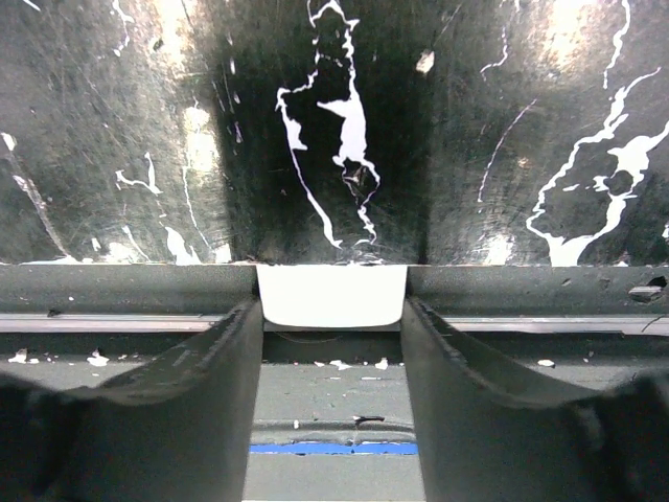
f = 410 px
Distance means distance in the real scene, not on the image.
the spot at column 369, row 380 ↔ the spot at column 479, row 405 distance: 0.08 meters
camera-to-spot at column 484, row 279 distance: 0.14 meters
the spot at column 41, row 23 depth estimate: 0.08 meters
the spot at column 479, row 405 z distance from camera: 0.07 meters
